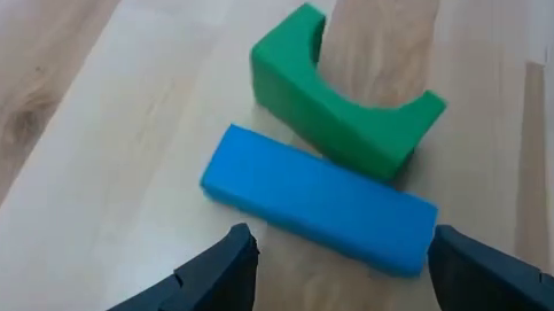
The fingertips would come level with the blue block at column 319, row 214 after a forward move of 0.01 m.
